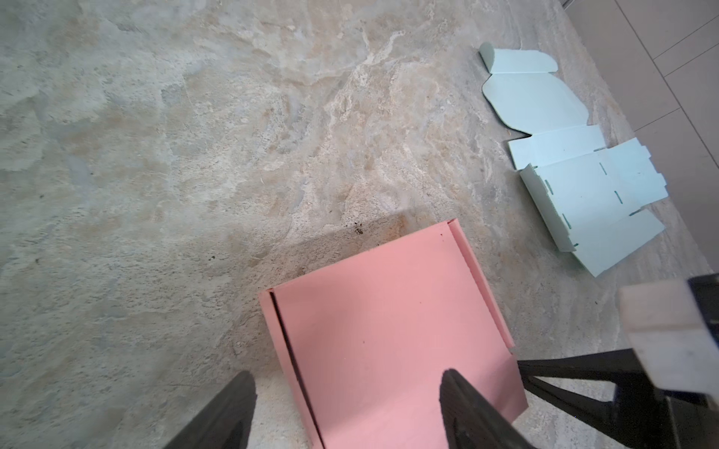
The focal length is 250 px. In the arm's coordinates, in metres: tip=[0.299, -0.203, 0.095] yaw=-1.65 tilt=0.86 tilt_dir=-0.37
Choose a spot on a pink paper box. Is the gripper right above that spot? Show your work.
Pink paper box: pixel (393, 315)
Going straight down, the gripper lands at: (316, 369)
Offset right in the picture ≈ 0.049 m
Offset up in the picture ≈ 0.027 m
Picture right, in the arm's axes = (cos(yaw), sin(yaw)) = (cos(-1.65), sin(-1.65)) = (-0.079, -0.997)
Picture up, in the arm's axes = (-sin(yaw), cos(yaw)) = (0.997, -0.079)
Move = offset right × picture right + offset up × picture up = 0.049 × (-0.079, -0.997) + 0.027 × (0.997, -0.079) = (0.023, -0.051) m
Target = tip + move = (0.299, -0.203) + (0.023, -0.051) = (0.322, -0.254) m
Distance to move = √(0.023² + (-0.051)²) = 0.056 m
Lined up (within 0.02 m)? 0.056 ≥ 0.02, so no
